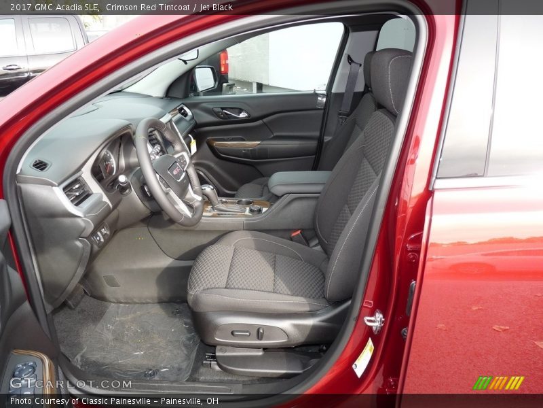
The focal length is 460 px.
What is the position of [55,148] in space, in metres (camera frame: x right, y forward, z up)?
(-0.77, 1.65, 0.20)

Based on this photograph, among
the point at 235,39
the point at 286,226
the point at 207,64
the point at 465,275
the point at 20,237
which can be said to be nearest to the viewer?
the point at 465,275

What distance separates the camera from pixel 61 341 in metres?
2.10

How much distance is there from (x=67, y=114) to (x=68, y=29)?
6.08m

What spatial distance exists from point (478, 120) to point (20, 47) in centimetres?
672

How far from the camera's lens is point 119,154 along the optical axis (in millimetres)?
1991

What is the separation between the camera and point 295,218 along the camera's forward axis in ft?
7.54

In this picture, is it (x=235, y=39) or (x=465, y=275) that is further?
(x=235, y=39)

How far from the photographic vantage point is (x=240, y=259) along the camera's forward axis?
187 cm

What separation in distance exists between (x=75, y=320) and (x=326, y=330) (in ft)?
4.30

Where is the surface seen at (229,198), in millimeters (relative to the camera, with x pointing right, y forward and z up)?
(-237, 2602, 29)

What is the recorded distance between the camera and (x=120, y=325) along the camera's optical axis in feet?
7.19

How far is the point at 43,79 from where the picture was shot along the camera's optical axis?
1.20 meters

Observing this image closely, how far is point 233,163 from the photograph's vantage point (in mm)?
3572

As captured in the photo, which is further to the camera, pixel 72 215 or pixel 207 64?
pixel 207 64

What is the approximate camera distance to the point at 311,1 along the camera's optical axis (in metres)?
1.08

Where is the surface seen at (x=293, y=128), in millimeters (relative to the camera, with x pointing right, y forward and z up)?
(170, 3545, 585)

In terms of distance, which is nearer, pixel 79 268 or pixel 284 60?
pixel 79 268

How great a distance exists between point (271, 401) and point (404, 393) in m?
0.48

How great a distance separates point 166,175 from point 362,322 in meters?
1.03

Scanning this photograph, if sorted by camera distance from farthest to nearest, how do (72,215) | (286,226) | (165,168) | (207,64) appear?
(207,64) > (286,226) > (165,168) > (72,215)

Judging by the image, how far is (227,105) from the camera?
354cm

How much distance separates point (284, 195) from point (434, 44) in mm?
1321
